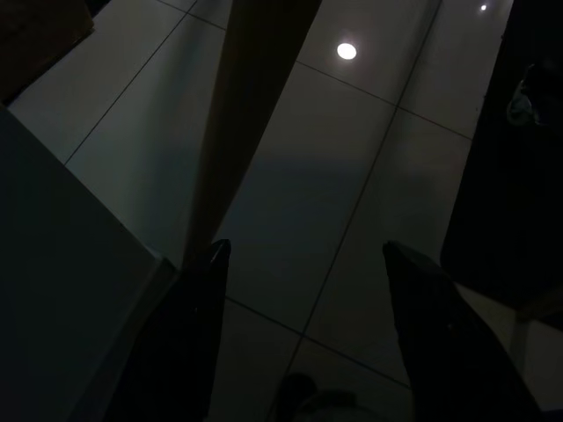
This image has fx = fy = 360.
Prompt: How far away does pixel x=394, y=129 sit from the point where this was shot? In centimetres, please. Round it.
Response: 87 centimetres.

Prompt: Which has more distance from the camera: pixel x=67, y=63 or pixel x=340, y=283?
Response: Pixel x=67, y=63.

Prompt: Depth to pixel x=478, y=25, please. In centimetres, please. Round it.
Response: 100 centimetres.

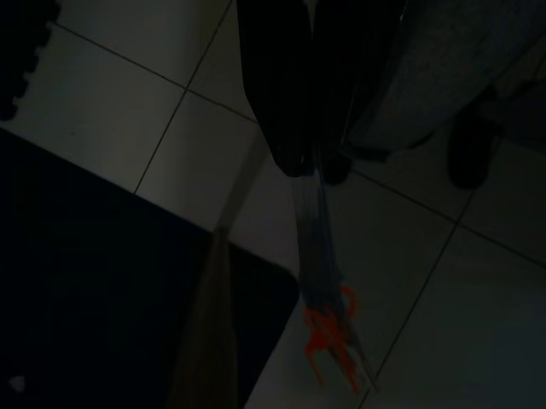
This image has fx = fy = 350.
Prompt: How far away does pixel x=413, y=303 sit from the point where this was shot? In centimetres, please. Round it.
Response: 68 centimetres.

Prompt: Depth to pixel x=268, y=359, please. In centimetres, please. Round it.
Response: 69 centimetres.

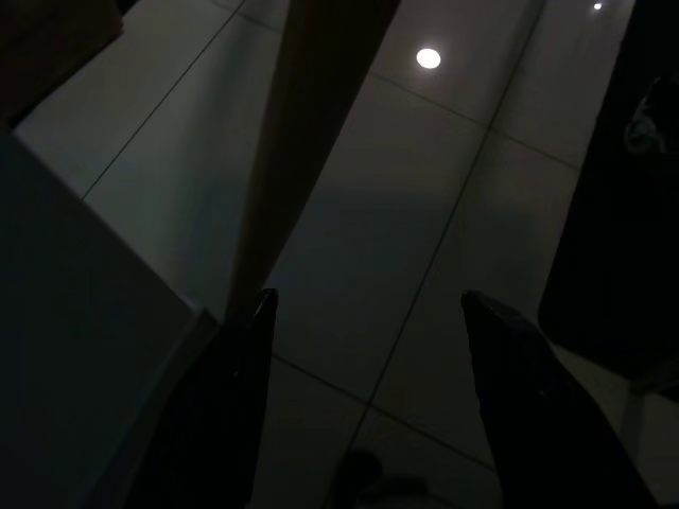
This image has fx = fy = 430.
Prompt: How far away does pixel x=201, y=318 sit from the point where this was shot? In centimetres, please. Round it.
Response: 63 centimetres.

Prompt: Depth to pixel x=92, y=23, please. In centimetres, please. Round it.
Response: 85 centimetres.

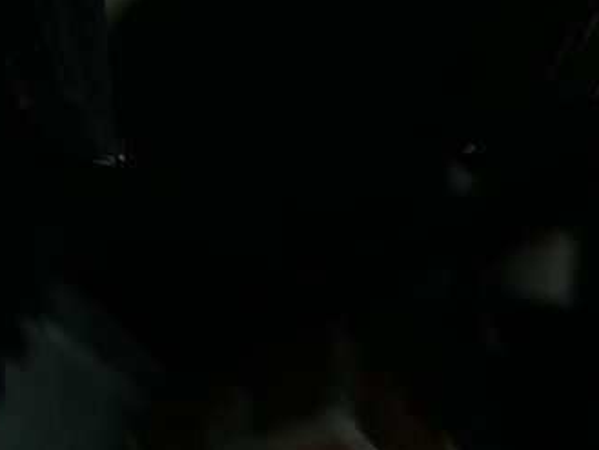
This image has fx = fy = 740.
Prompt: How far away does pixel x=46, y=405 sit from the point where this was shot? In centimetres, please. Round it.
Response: 85 centimetres.

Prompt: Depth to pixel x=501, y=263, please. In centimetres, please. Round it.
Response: 99 centimetres.

